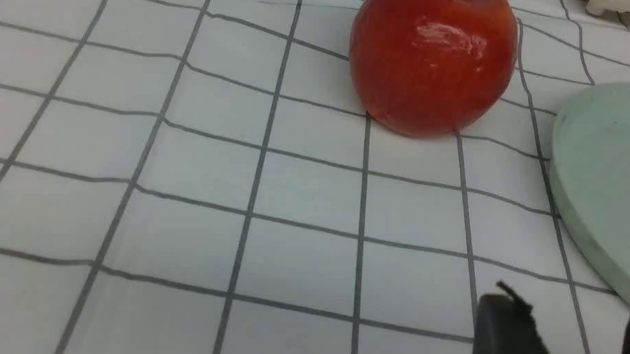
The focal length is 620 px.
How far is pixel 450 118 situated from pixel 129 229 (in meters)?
0.147

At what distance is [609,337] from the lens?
9.97 inches

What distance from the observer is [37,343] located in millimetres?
196

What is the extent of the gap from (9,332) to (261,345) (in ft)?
0.258

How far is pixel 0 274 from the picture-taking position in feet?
0.685

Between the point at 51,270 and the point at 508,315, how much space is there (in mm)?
165

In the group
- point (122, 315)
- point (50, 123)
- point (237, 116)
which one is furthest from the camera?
point (237, 116)

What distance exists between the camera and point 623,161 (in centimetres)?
33.5

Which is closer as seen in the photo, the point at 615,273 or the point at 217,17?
the point at 615,273

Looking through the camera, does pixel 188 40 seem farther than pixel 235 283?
Yes

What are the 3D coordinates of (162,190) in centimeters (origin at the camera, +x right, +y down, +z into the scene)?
(-6.0, 0.5, 24.8)

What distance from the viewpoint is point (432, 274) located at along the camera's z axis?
0.252m

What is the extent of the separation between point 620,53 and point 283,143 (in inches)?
10.80

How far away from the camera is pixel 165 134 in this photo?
0.883ft

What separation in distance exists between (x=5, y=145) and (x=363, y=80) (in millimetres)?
151

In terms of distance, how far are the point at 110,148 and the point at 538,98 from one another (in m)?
0.240

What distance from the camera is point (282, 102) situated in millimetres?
301

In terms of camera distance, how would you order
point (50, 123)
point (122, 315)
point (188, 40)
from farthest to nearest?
1. point (188, 40)
2. point (50, 123)
3. point (122, 315)

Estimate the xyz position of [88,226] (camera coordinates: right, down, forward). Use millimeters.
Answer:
(-82, 18, 229)

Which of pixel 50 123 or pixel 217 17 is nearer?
pixel 50 123

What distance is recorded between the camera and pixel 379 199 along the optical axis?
0.274 meters

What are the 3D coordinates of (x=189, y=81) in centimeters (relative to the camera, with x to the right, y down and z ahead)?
(-5.9, -4.5, 29.6)

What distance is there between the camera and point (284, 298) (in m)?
0.228
